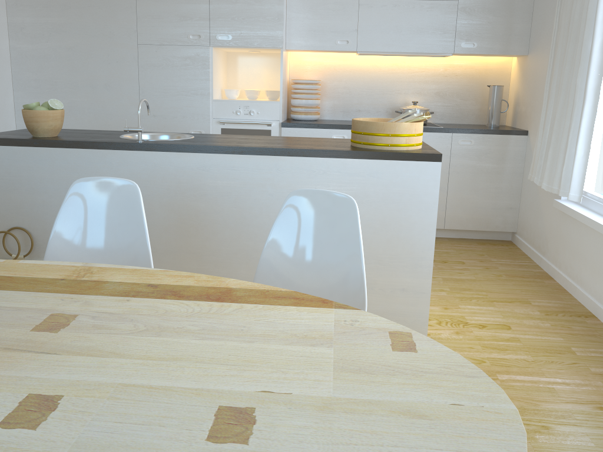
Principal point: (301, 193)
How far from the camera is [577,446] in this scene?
1.89m

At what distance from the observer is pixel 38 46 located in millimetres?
4346

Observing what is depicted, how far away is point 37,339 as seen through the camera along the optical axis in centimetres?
107

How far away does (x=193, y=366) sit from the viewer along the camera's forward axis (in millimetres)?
985

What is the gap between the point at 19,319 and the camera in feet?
3.79

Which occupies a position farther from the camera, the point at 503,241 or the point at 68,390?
the point at 503,241

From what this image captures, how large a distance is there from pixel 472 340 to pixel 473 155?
6.56ft

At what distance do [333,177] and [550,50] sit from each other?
6.93 feet

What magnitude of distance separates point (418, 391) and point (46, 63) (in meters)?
4.41

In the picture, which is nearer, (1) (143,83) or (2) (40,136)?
(2) (40,136)

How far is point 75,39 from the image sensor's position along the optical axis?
4311 millimetres

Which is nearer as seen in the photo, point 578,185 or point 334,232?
point 334,232

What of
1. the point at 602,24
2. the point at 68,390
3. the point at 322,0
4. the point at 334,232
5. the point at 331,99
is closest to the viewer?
the point at 68,390

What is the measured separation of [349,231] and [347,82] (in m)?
3.27

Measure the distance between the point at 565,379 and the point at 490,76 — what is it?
10.1ft

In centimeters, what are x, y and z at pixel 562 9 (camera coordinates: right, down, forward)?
(175, -123, 351)

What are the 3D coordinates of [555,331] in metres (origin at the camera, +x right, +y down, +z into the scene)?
(1.36, 0.74, 2.80)

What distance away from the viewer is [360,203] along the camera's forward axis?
102 inches

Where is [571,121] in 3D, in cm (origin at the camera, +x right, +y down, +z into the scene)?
(165, -44, 319)

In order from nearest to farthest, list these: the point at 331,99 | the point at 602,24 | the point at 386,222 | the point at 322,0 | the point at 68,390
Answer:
the point at 68,390
the point at 386,222
the point at 602,24
the point at 322,0
the point at 331,99

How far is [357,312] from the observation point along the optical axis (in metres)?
1.24

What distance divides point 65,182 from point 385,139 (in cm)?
164

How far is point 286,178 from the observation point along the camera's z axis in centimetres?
259
